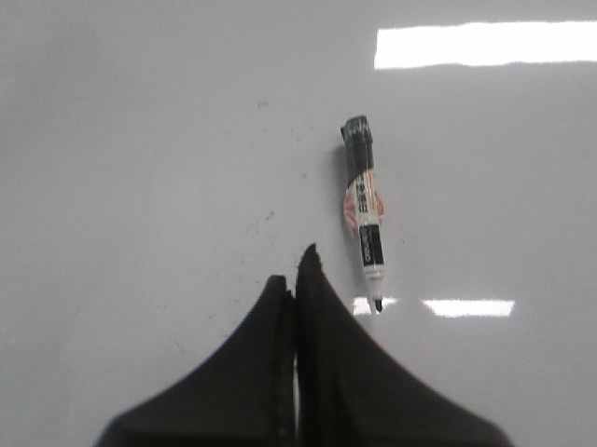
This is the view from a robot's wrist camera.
Can you tell if the whiteboard near x=141, y=141 is to the left of your hand? True or false? -> true
In the picture, is the black-and-white marker near x=363, y=209 further left or further right than the whiteboard near x=141, y=141? -> right
Which direction on screen, down or up, brings the black-and-white marker near x=363, y=209 to the whiteboard near x=141, y=141? -> up
